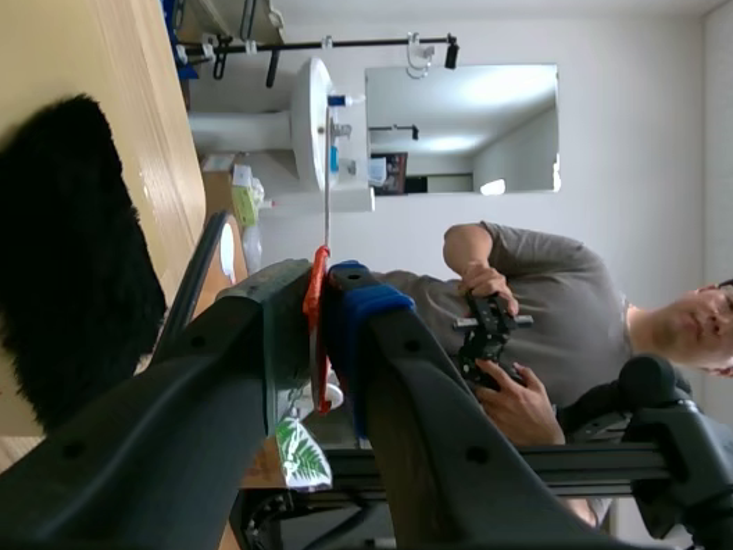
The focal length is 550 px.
depth of point <657, 234> (feet)	8.5
depth of the person at <546, 317> (feet)	3.4
depth of point <256, 199> (feet)	6.9
depth of point <456, 138> (feet)	9.2
depth of point <175, 167> (feet)	1.8
